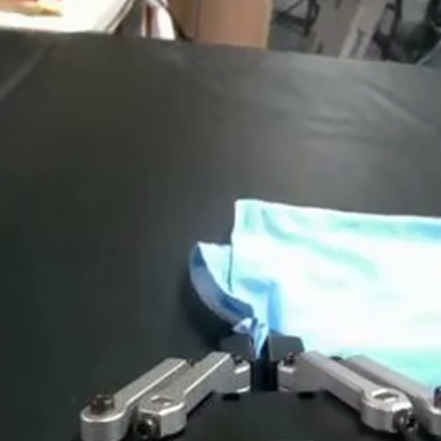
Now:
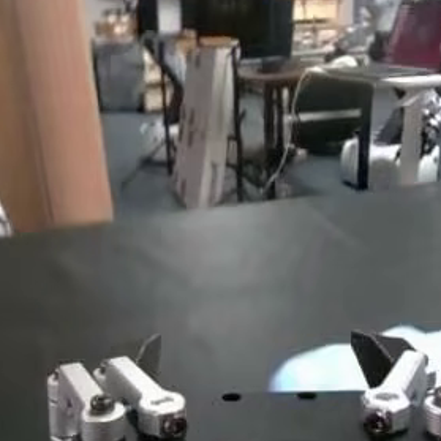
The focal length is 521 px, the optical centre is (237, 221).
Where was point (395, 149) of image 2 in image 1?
out of view
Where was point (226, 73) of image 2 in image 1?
out of view
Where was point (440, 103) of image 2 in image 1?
out of view
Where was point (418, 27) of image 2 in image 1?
out of view
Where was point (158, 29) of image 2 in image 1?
out of view
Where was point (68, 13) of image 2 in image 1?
out of view
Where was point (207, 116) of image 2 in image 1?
out of view
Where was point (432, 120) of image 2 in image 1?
out of view
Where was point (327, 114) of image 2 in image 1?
out of view
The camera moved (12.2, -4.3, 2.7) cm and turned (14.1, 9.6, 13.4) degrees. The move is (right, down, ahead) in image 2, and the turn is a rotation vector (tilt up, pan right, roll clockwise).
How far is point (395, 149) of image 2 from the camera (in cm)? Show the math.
In image 1: out of view, so can't triangulate
Depth ~ 292.8 cm
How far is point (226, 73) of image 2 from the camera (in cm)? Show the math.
In image 1: out of view, so can't triangulate
Depth ~ 235.3 cm
